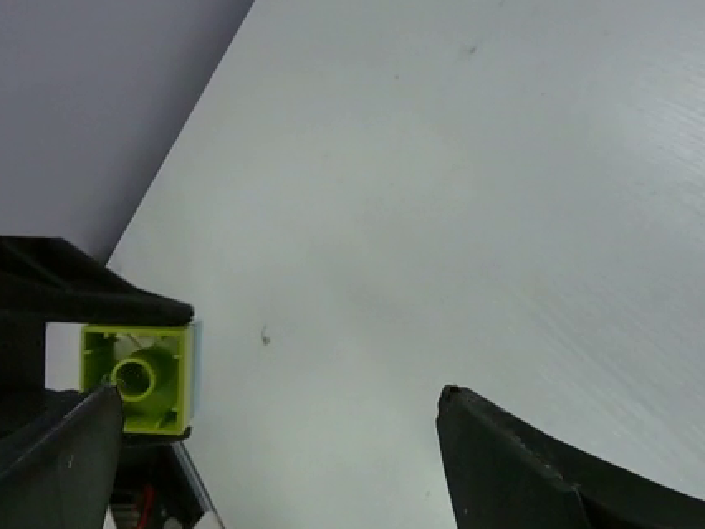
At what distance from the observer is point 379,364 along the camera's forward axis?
0.468 metres

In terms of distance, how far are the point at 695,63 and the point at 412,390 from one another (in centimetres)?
25.0

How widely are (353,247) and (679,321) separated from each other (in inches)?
9.15

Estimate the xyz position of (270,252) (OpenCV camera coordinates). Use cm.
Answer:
(-7.2, -1.1, 57.1)

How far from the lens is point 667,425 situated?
0.345 metres

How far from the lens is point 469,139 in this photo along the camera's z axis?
0.464 metres

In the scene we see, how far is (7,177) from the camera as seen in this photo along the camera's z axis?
2.228 feet

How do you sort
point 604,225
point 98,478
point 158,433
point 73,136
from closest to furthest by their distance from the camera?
point 98,478
point 158,433
point 604,225
point 73,136

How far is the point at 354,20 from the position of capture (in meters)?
0.569

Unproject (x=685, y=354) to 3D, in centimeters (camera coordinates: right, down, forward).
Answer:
(16.8, 4.6, 34.8)

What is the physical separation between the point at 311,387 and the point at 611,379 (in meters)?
0.222

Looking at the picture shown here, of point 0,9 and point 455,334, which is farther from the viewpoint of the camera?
point 0,9

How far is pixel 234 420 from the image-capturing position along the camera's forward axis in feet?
1.811

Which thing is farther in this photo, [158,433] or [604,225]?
[604,225]

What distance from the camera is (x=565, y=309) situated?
0.393 meters

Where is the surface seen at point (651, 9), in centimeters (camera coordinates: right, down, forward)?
(17.1, -14.7, 40.6)

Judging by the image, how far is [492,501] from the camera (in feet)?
0.363

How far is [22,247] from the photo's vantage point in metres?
0.222

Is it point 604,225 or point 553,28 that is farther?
point 553,28

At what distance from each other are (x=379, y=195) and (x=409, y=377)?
0.142 metres

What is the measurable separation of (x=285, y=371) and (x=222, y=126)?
27.8 centimetres

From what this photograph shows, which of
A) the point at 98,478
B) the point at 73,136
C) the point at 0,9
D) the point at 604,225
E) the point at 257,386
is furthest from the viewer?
the point at 73,136

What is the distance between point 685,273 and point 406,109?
0.768ft
